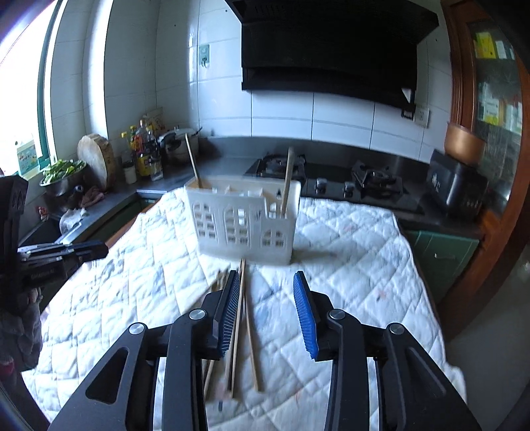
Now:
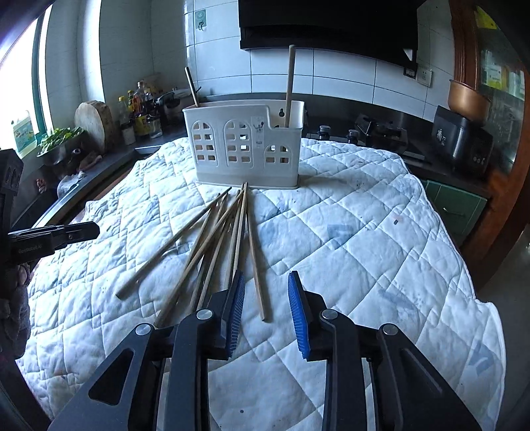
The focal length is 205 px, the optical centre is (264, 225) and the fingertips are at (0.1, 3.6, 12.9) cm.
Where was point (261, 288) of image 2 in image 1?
[256, 365]
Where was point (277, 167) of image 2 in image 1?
[273, 249]
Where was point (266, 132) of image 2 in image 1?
[263, 219]
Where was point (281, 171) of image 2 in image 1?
[276, 251]
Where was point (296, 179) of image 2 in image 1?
[290, 255]
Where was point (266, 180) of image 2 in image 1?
[262, 258]
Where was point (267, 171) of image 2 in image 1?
[263, 252]
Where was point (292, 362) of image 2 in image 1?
[279, 420]
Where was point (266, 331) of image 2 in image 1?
[259, 399]
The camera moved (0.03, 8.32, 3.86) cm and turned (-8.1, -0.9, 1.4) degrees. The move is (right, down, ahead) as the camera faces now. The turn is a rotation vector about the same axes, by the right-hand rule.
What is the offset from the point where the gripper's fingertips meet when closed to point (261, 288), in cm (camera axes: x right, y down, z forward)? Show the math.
In image 1: (256, 365)
Lens distortion: too large to triangulate
Estimated depth ≈ 20.1 cm
Right of the camera ≈ -0.2 cm
Down from the camera ≈ 6.3 cm
Offset = (right, down, depth) - fingertips = (-0.2, 6.3, 20.1) - (0.1, 3.6, 12.9) = (-0.3, 2.7, 7.2) cm
Would closing now pinch that exact spot? no
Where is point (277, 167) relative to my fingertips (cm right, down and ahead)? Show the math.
In image 1: (273, 249)
Lens distortion: small
Corrected for the turn = (273, 249) rotated by (8.1, 0.9, -1.4) degrees = (276, 220)
Shift in y = 220 - 167 = 53 px
Pixels from centre = 220 - 225 = -5 px
Depth = (focal length × move down - pixels from centre × move ahead) / shift = (205 × 8.32 - (-5) × 3.86) / 53 = (1705.6 - (-19.3)) / 53 = 1724.9 / 53 = 32.5 cm
Right of the camera ≈ 2.3 cm
Down from the camera ≈ -9.6 cm
Offset = (right, down, depth) - fingertips = (2.3, -9.6, 32.5) - (0.1, 3.6, 12.9) = (2.2, -13.2, 19.6) cm
Would closing now pinch that exact spot? no
